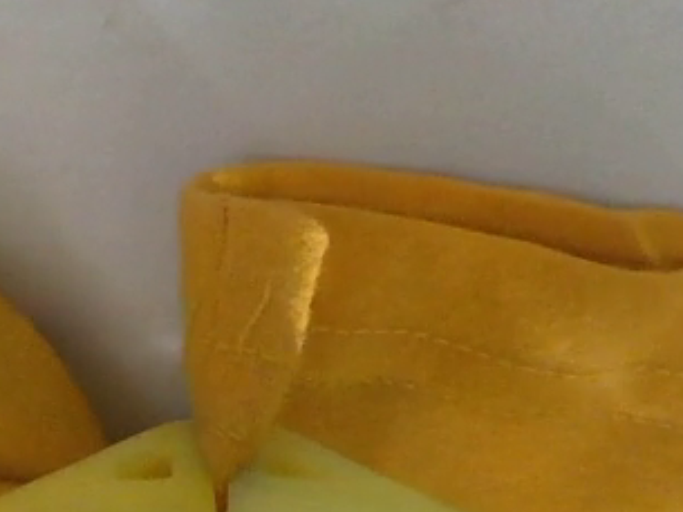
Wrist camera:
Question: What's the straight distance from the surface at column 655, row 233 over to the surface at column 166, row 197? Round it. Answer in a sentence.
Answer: Going straight from the surface at column 655, row 233 to the surface at column 166, row 197 covers 5 cm.

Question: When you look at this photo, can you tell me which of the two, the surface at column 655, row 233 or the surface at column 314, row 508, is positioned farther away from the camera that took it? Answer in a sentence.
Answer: Of the two, the surface at column 655, row 233 and the surface at column 314, row 508, the farther is the surface at column 655, row 233.

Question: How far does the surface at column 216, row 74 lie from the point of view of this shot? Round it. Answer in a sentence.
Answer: The image puts the surface at column 216, row 74 at a depth of 9 cm.

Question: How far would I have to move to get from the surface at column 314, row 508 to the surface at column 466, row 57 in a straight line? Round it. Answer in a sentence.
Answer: From the surface at column 314, row 508 to the surface at column 466, row 57 it is 5 cm.

